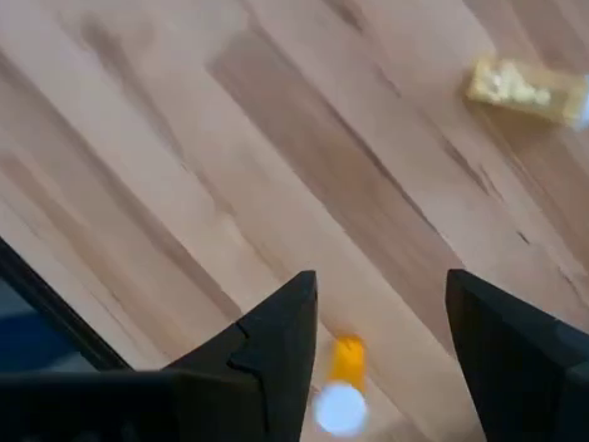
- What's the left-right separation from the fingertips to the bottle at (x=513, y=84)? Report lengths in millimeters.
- Right 79 millimeters
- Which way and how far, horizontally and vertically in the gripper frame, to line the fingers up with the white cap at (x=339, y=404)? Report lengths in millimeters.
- Left 16 millimeters; down 113 millimeters
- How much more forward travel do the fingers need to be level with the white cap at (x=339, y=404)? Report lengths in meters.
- 0.071 meters
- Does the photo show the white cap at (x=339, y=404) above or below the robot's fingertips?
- Below
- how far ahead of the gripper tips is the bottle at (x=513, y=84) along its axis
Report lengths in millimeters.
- 140 millimeters
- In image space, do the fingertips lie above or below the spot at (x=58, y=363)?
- Above
